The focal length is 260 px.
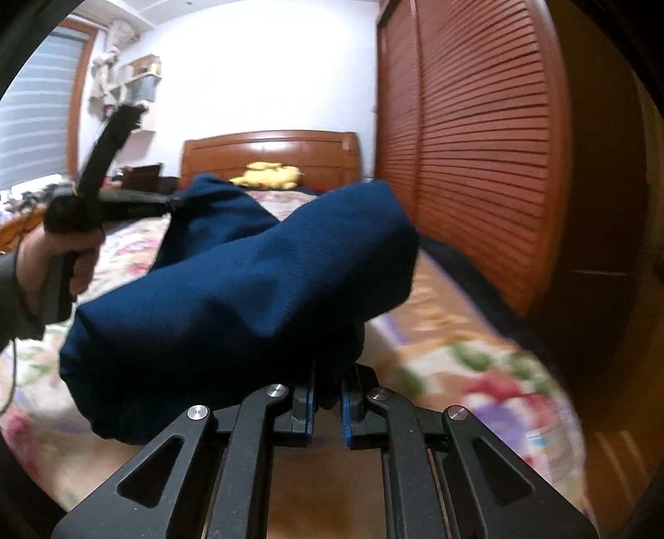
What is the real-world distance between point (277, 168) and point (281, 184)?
0.159 metres

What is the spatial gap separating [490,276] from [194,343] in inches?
23.76

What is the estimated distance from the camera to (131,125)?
0.467 feet

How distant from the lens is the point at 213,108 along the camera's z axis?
169.9 cm

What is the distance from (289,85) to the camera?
5.483 feet

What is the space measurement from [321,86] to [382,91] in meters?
0.629

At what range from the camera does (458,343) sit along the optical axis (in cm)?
29.9

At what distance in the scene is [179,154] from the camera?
6.016 feet

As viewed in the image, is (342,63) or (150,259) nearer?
(150,259)

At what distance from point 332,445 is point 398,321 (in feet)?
0.734

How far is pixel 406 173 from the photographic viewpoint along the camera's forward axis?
3.507 ft

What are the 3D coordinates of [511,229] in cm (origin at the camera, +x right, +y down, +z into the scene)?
(39.2, -9.7, 42.8)

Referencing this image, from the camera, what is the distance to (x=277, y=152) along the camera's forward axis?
5.947ft

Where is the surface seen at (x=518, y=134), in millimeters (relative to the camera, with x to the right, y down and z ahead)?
(396, -289, 349)

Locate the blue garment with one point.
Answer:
(249, 290)

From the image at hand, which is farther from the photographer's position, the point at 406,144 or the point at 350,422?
the point at 406,144

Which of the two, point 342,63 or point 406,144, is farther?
point 342,63

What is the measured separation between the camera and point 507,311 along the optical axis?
37.9cm
